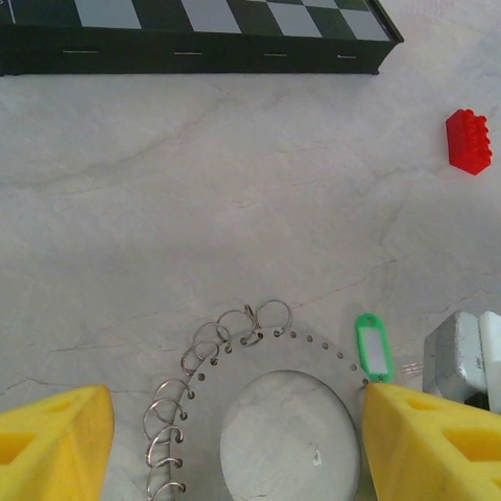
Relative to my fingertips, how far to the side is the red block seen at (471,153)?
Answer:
0.225m to the right
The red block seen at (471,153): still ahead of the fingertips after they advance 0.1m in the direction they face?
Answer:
yes
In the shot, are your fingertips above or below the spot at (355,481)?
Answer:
above
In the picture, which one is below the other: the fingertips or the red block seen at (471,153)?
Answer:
the fingertips
